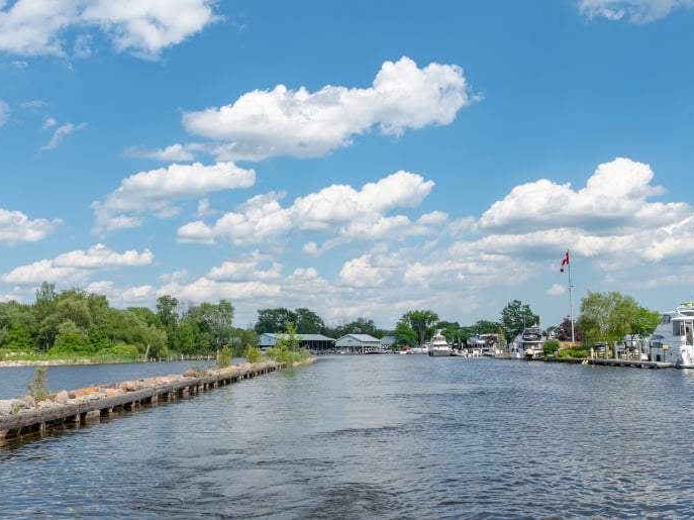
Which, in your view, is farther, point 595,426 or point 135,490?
point 595,426

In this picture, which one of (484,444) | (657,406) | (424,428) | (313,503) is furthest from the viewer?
(657,406)

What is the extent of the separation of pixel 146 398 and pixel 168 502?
26.9 meters

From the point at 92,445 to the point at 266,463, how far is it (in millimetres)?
8086

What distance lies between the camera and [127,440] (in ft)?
79.0

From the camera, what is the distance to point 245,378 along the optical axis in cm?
6922

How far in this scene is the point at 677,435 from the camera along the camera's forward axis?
2479cm

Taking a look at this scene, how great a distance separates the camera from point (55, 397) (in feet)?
101

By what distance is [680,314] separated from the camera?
236ft

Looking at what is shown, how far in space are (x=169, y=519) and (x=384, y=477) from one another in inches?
247

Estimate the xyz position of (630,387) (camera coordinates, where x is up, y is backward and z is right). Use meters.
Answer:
(-9.65, -49.72, 21.42)

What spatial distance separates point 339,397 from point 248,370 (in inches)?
1196

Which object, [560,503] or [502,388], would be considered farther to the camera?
[502,388]

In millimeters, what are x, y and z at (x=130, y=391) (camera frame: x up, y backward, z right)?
(-8217, -39464, -13496)

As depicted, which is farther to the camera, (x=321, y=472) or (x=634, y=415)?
(x=634, y=415)

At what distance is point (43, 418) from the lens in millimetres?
26240

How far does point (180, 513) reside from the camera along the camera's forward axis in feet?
44.4

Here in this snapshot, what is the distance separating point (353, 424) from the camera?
28200mm

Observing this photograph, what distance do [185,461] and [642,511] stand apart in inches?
490

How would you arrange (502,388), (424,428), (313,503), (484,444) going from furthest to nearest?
(502,388)
(424,428)
(484,444)
(313,503)

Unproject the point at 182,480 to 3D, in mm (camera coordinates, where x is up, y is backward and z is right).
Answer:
(-5815, -16738, -4345)

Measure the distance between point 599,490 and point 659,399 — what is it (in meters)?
26.8

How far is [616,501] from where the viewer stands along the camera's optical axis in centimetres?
1501
